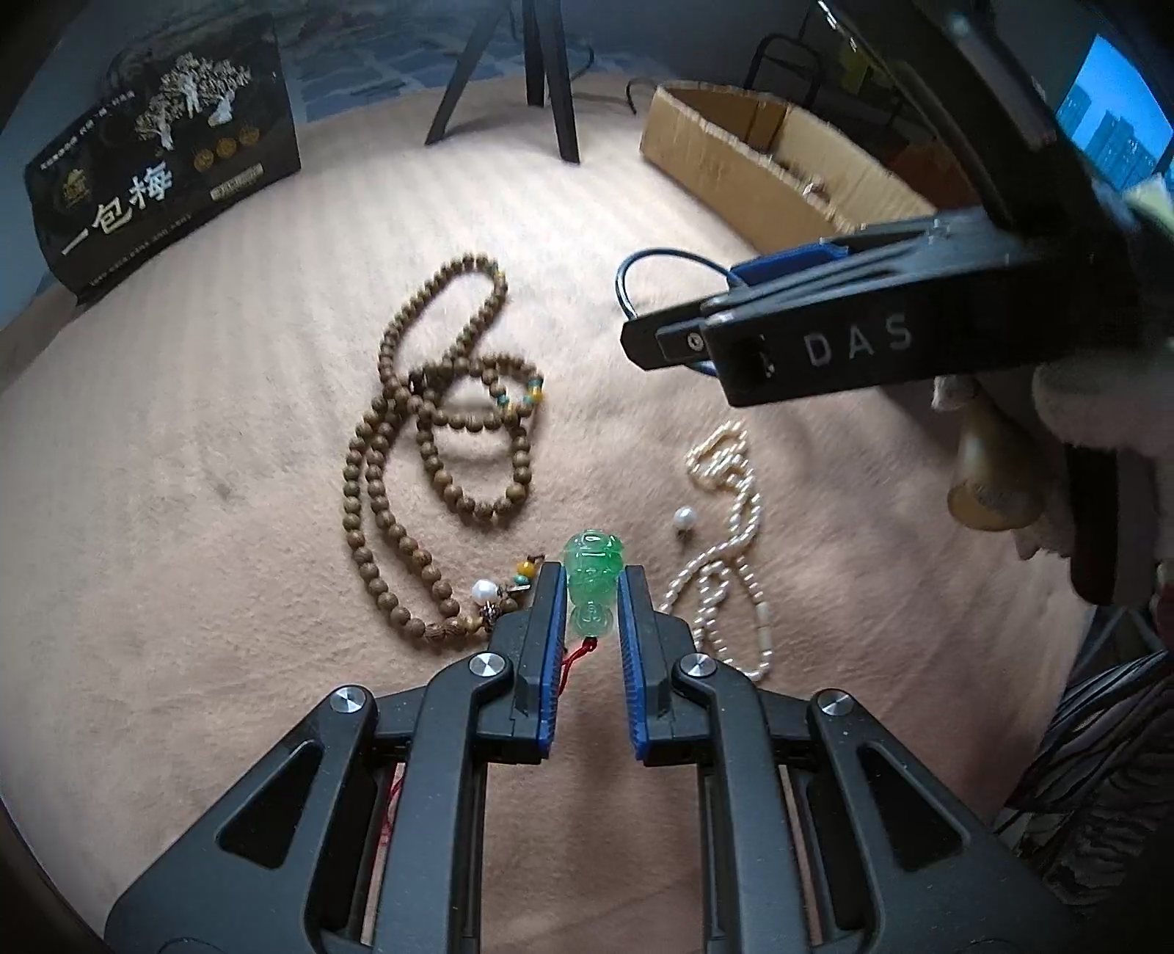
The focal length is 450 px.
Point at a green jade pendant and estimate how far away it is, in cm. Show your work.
Location: (593, 555)
Endpoints: (591, 529), (599, 636)
Apparent size = sqrt((599 - 591)**2 + (636 - 529)**2) = 107 px
Real size ~ 3.0 cm
Depth = focal length * real size / apparent size = 450 * 3.0 / 107 = 12.6 cm
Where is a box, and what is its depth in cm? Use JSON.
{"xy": [780, 173], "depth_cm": 19.5}
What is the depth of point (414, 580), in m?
0.146
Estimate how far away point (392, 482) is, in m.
0.159
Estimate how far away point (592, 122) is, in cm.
32.5
